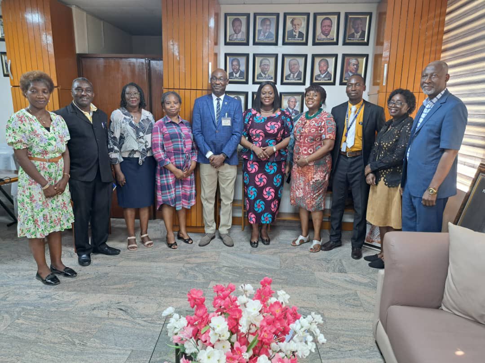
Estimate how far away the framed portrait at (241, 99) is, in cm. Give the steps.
Endpoints: (226, 91), (244, 111)
Actual size ≈ 34.6 cm
Size in pixels = √((244 − 226)² + (111 − 91)²) = 27 px
Focal length ≈ 330 px
Distance from the camera = focal length × actual size / size in pixels = 330 × 34.6 / 27 = 422.9 cm
